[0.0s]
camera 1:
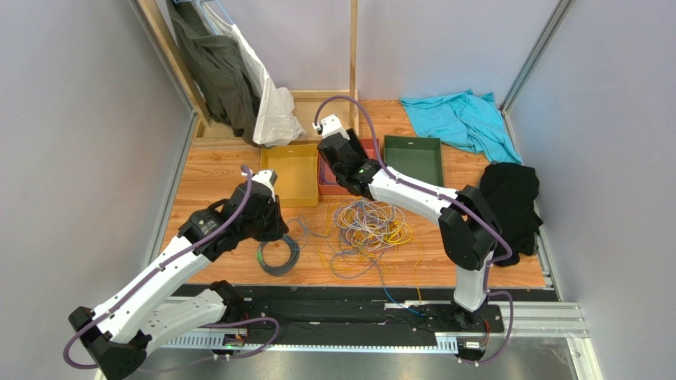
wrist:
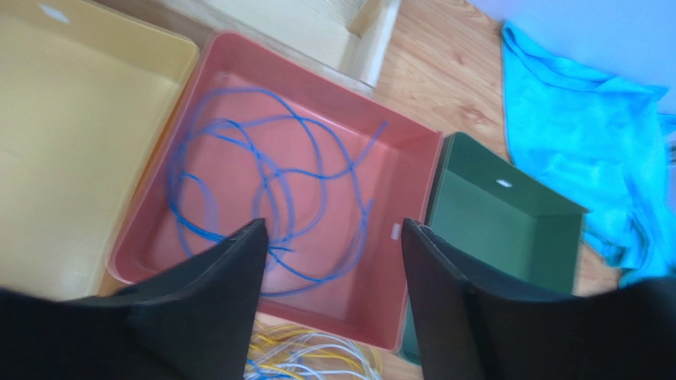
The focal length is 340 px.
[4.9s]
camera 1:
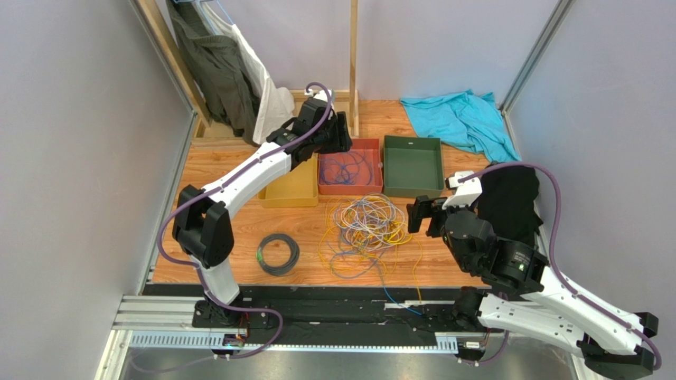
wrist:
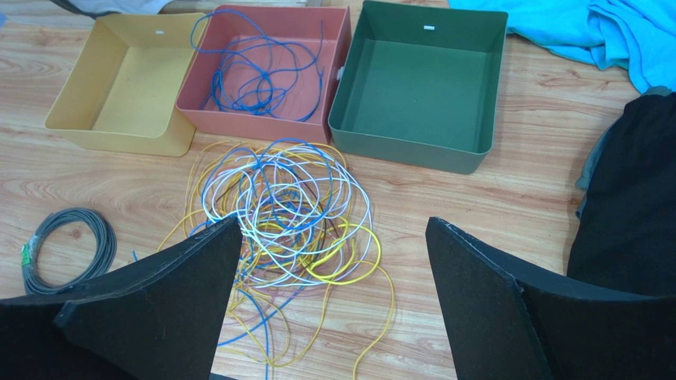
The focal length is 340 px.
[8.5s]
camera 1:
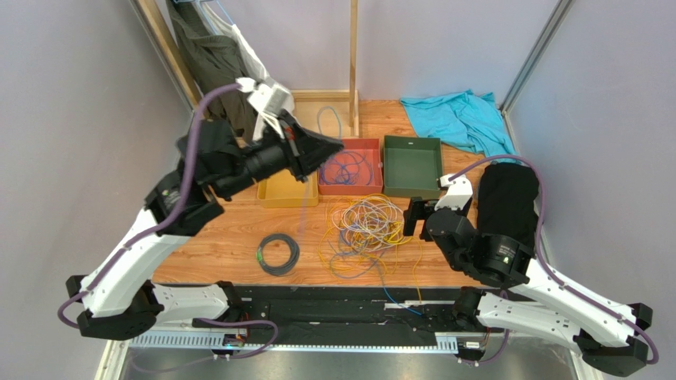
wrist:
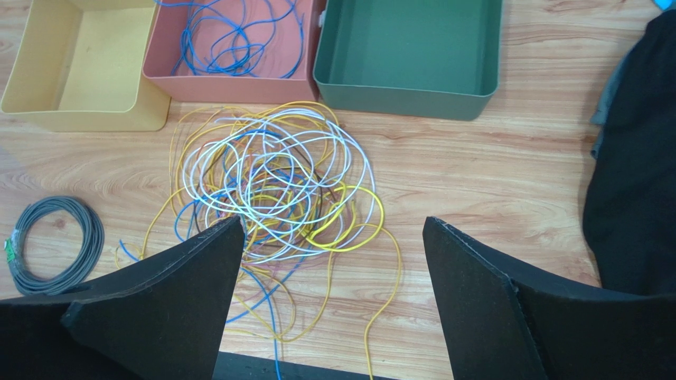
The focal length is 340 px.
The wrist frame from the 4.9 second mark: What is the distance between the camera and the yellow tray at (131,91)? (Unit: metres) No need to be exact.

Around 0.53 m.

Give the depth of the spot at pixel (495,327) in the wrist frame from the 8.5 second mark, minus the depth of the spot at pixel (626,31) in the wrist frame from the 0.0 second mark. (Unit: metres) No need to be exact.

-0.33 m.

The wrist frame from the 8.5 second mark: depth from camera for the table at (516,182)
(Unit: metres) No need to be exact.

Around 0.35 m.

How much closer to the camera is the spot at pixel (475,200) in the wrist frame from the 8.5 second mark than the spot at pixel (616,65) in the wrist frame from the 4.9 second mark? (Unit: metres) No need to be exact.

0.08 m.

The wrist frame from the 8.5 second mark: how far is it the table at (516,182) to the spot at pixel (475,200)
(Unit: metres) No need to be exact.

Around 0.05 m.

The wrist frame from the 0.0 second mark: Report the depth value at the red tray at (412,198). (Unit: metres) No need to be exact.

Around 0.29 m.

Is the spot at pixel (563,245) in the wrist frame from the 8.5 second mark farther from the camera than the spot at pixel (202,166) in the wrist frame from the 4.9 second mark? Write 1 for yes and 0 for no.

0

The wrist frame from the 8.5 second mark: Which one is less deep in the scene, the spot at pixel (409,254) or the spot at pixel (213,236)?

The spot at pixel (213,236).

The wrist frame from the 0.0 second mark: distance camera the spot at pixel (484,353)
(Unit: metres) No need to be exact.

Around 0.07 m.

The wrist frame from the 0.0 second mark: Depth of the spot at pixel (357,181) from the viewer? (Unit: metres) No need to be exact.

Around 0.33 m.

